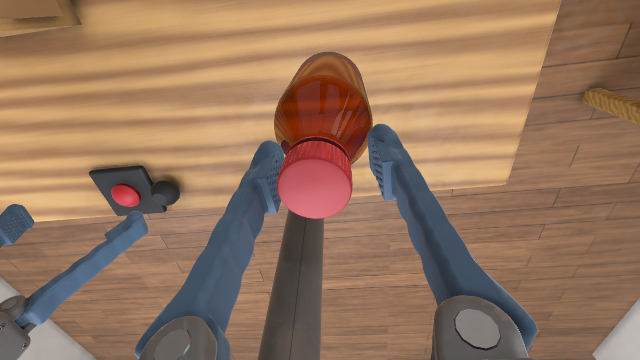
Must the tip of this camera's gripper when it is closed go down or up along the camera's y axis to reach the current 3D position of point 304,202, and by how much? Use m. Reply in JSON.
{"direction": "down", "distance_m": 0.025}

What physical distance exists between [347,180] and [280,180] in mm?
29

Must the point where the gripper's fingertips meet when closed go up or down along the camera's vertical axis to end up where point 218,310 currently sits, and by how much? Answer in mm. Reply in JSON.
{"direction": "down", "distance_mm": 60}

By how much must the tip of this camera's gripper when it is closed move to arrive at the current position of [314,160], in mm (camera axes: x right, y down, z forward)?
(-7, 7, -64)

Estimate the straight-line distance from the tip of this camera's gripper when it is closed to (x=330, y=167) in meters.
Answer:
0.06

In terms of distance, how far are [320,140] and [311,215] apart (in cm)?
3.6

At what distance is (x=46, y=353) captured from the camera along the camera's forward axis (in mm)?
2324

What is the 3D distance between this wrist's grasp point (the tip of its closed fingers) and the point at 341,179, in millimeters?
62

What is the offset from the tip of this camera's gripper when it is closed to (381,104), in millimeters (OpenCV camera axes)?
(102, -116, 295)

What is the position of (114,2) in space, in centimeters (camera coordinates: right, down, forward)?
(-30.4, -26.2, 40.2)

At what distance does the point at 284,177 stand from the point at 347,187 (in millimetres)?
28

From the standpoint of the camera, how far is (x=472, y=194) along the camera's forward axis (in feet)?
4.95

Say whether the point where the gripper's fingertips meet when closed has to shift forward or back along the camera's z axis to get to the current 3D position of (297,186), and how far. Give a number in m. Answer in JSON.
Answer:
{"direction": "back", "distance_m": 0.056}

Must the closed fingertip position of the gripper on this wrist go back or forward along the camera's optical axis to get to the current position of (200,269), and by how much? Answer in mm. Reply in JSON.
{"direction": "back", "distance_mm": 79}

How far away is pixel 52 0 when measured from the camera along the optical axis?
364 millimetres

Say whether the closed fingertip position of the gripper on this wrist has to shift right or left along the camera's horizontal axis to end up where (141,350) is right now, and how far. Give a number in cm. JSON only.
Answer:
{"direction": "left", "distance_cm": 5.4}

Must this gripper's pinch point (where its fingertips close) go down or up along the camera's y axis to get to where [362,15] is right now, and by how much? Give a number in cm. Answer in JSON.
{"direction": "up", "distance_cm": 22.7}

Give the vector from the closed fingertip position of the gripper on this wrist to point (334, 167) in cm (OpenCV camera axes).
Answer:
(0.2, 1.0, -6.3)

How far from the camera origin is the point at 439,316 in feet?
0.22

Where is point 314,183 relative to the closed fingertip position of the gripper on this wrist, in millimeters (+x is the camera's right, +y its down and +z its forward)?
(-7, 17, -58)
